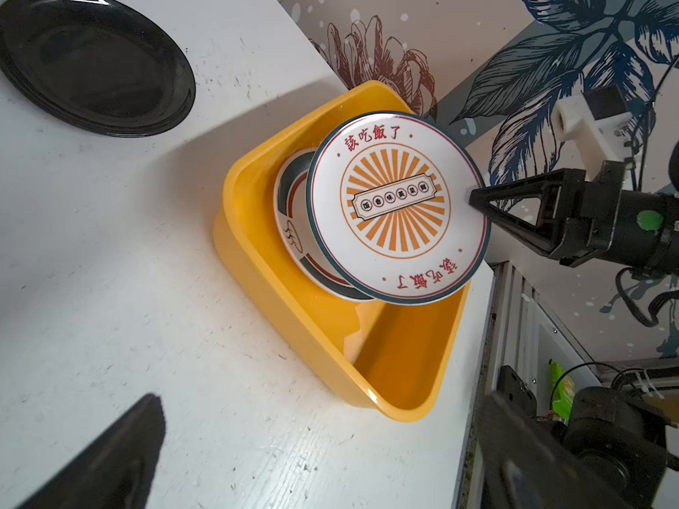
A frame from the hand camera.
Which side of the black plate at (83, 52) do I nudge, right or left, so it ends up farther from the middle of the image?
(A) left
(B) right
(B)
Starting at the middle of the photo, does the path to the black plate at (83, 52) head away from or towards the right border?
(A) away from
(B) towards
(A)
